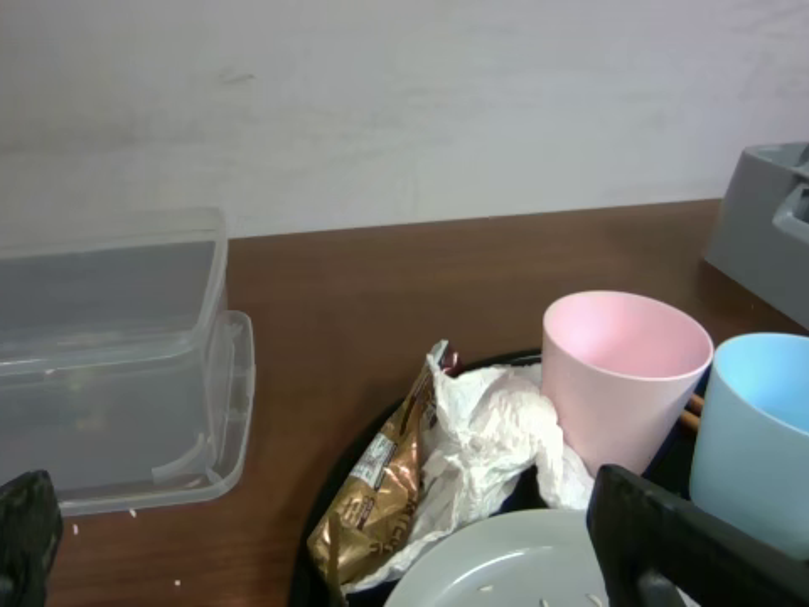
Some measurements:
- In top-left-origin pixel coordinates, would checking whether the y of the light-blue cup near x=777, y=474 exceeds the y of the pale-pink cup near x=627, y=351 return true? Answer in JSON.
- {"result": "yes"}
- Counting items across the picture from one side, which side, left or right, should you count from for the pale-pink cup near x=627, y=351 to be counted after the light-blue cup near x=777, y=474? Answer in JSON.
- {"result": "right"}
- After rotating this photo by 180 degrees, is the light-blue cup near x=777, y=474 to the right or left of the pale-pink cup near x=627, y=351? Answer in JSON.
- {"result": "left"}
